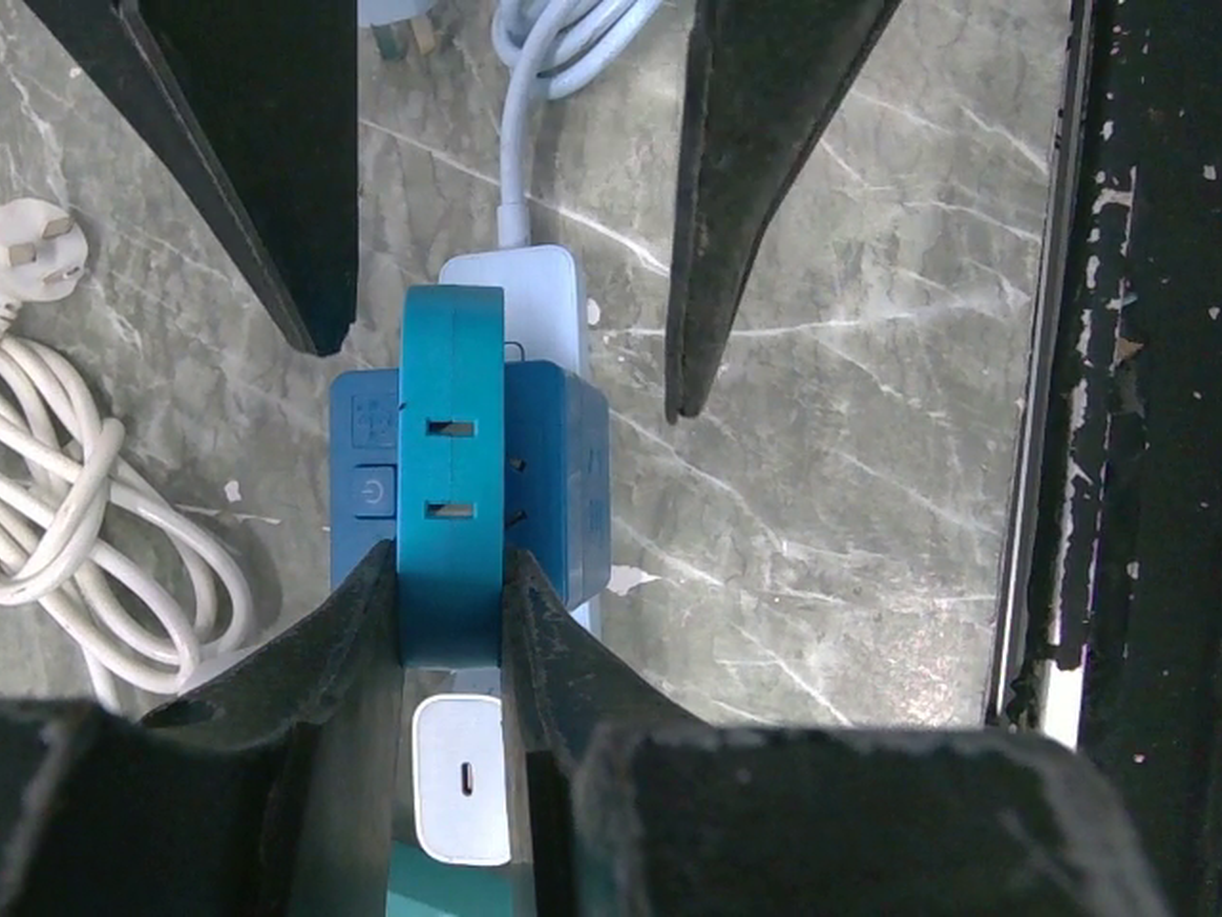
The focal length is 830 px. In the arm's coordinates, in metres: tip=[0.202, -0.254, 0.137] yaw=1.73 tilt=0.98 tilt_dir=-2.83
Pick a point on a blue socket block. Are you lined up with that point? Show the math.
Blue socket block: pixel (558, 495)
Going straight down, the gripper lands at: (458, 560)
Error right in the image ≈ 0.013 m
Error up in the image ≈ 0.013 m
Image right, in the arm's axes = (cos(yaw), sin(yaw)) = (cos(1.73), sin(1.73)) = (-0.159, 0.987)
Image up, in the arm's axes = (-sin(yaw), cos(yaw)) = (-0.987, -0.159)
Move = error right × image right + error up × image up = 0.013 × (-0.159, 0.987) + 0.013 × (-0.987, -0.159) = (-0.015, 0.011) m
Target = tip + move = (0.202, -0.254) + (-0.015, 0.011) = (0.187, -0.243) m
Distance to move = √((-0.015)² + 0.011²) = 0.019 m
Lined up (within 0.02 m)? 0.019 < 0.02, so yes
